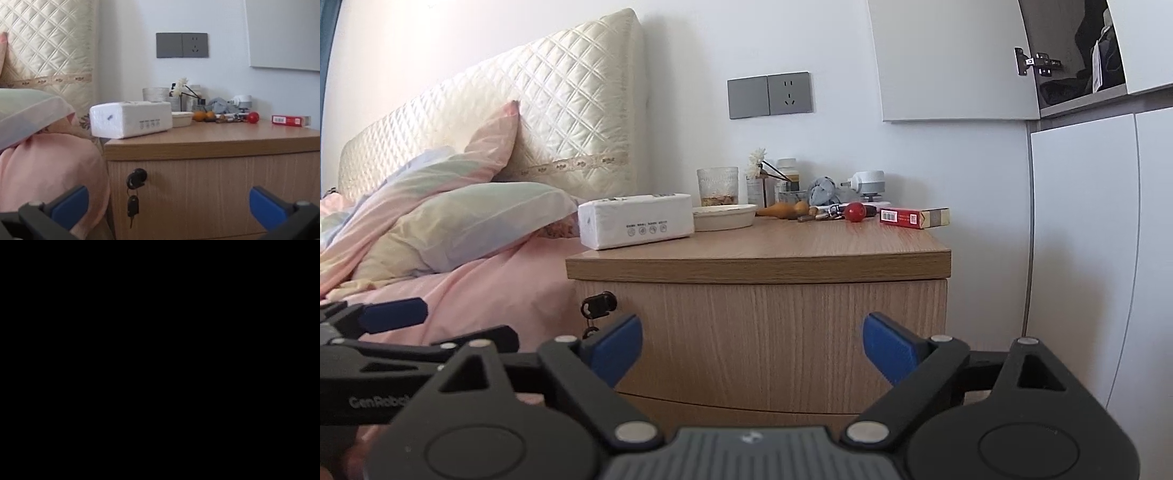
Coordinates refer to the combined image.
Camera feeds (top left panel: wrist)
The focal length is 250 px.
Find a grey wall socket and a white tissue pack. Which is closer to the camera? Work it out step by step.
Grey wall socket: at (182, 45), depth ~ 79.8 cm
White tissue pack: at (130, 119), depth ~ 40.9 cm
Depths: 40.9 < 79.8
Closer to the camera: white tissue pack
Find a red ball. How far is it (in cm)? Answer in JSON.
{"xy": [252, 118], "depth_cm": 60.7}
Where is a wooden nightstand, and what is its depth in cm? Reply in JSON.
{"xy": [220, 138], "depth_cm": 38.9}
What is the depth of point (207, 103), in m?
0.831
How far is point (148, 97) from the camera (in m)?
0.698
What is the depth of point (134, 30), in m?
0.783
